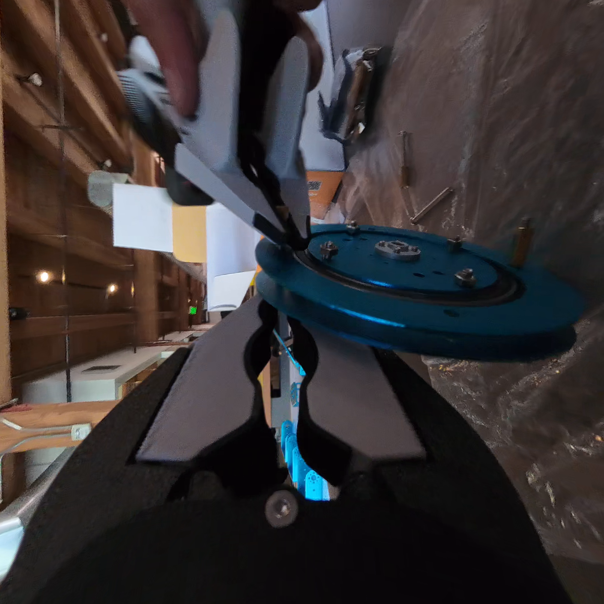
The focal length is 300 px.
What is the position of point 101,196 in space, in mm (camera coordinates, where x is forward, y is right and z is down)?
(4046, -2747, -1419)

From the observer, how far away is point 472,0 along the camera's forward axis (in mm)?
174

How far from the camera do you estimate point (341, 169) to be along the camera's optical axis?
1.136 feet

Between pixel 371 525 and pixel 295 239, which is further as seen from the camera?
pixel 295 239

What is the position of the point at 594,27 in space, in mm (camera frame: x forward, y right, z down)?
(118, 104, -97)

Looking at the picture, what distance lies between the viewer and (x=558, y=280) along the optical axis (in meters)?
0.117

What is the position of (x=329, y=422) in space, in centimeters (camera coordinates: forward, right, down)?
(7.0, 0.6, 2.9)

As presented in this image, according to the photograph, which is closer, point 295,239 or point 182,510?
point 182,510

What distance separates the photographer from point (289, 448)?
1.935 feet

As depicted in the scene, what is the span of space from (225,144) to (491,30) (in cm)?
15.0

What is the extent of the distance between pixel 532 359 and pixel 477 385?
9.5cm

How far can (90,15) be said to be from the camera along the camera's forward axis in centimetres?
499.5

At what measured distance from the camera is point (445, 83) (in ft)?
0.635

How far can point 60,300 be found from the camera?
430.1 cm

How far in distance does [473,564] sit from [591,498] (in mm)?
112

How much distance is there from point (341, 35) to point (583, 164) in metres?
0.358

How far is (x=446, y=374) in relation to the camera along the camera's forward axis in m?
0.191

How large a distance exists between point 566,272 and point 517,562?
4.54 inches

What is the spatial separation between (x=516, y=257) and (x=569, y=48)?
3.16 inches

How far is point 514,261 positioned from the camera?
13.1 cm

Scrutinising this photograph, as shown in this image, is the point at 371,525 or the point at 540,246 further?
the point at 540,246
